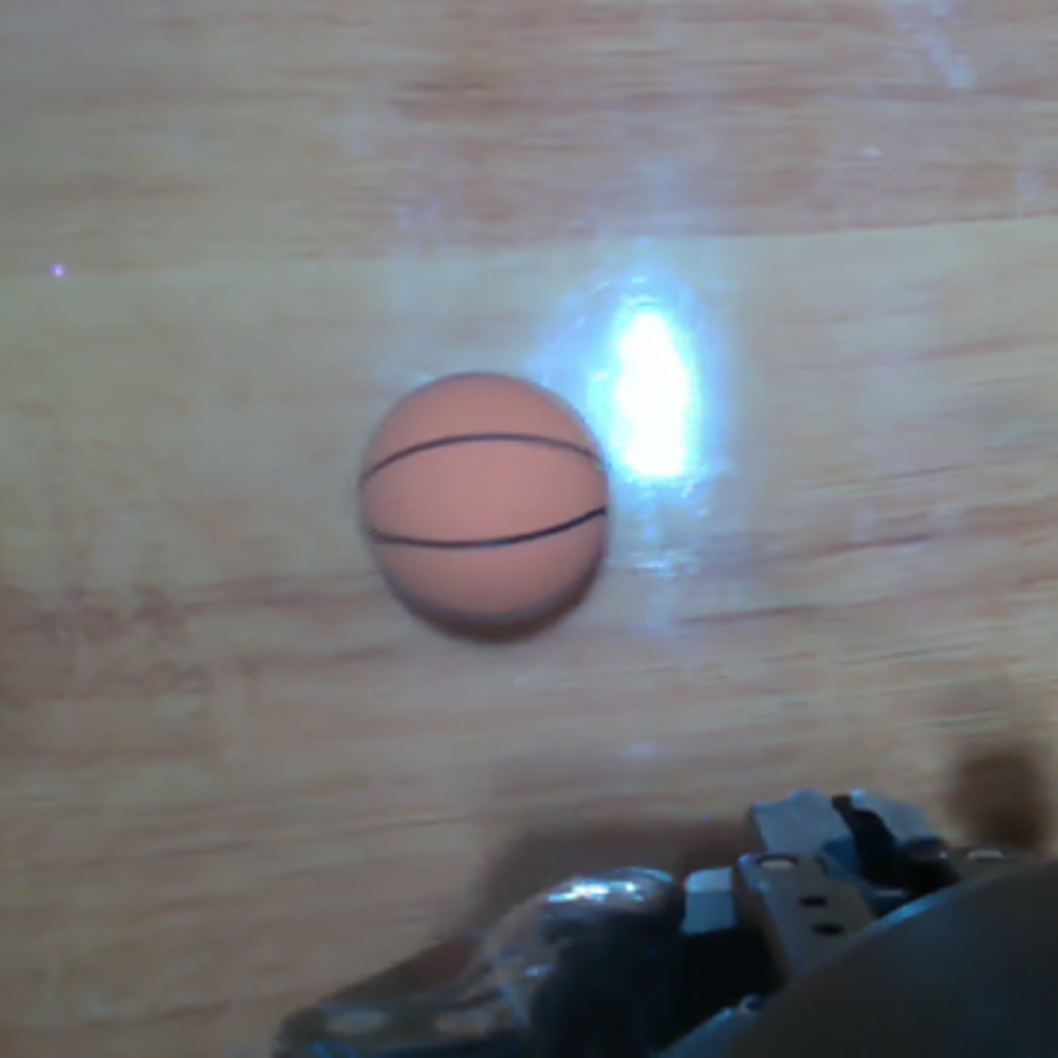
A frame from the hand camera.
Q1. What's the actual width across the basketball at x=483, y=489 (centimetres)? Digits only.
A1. 5.6

